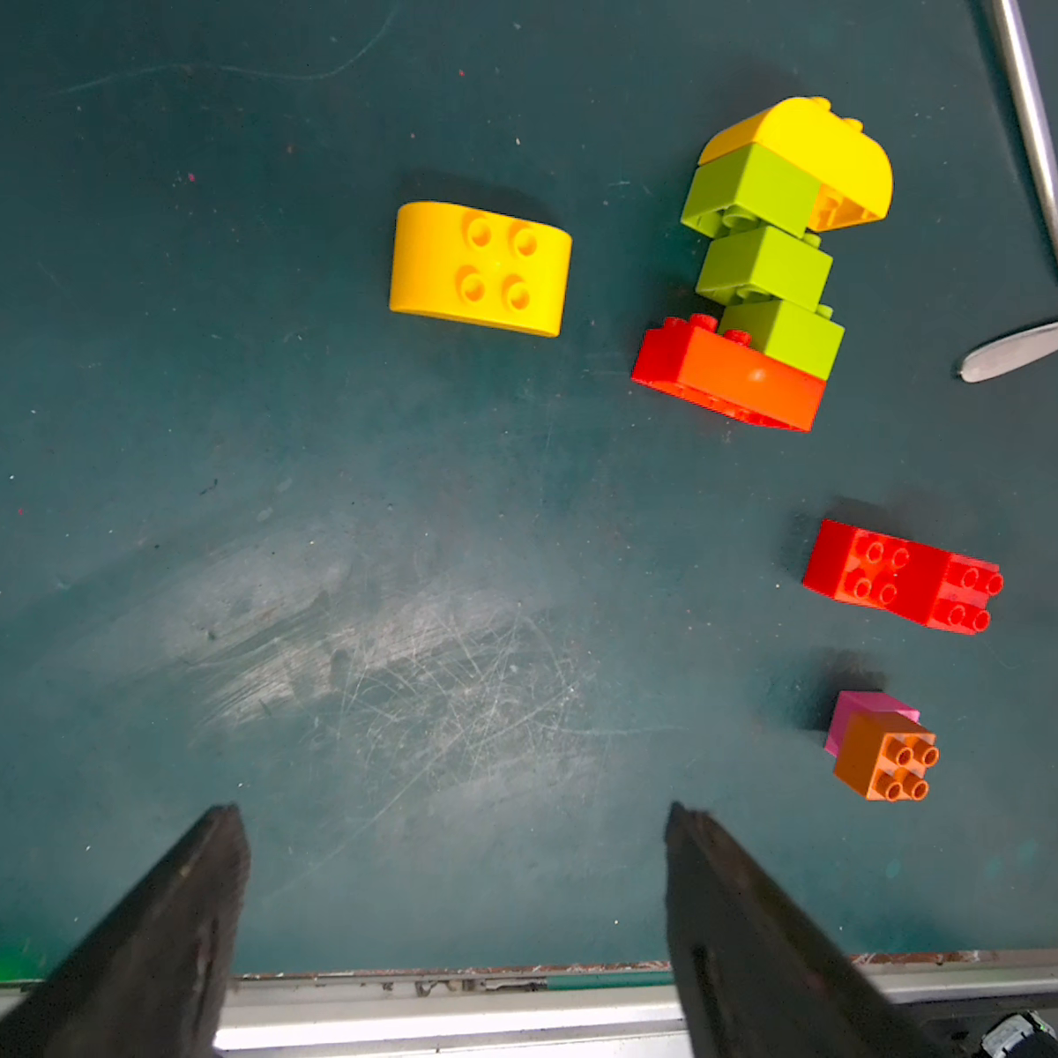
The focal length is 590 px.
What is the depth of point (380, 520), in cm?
22.3
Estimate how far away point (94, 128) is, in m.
0.176
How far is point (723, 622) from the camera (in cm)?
27.7
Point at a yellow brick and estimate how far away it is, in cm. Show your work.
Location: (479, 266)
Edges: (394, 253), (566, 281)
Size in pixels = √((566 − 394)² + (281 − 253)²) = 174 px
True size ≈ 5.9 cm
Distance from the camera = focal length × true size ÷ size in pixels = 590 × 5.9 ÷ 174 = 20.0 cm
